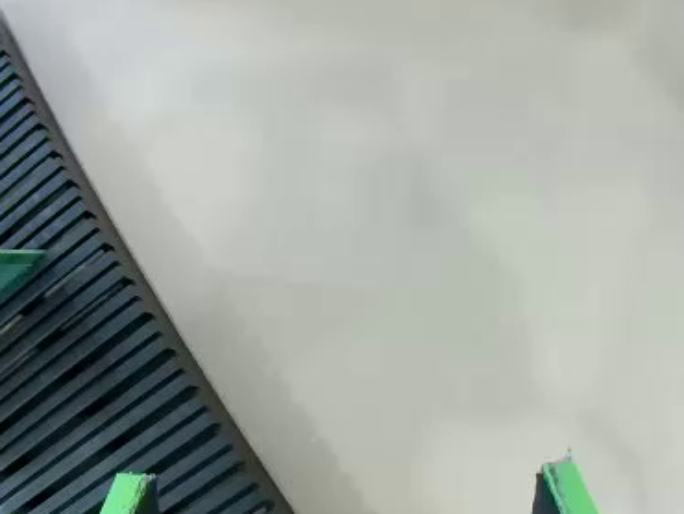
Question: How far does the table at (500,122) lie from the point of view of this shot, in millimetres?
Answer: 256

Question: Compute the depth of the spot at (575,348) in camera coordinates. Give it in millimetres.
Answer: 237

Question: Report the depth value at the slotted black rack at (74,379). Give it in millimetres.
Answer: 234

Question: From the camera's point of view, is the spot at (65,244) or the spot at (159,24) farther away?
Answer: spot at (159,24)

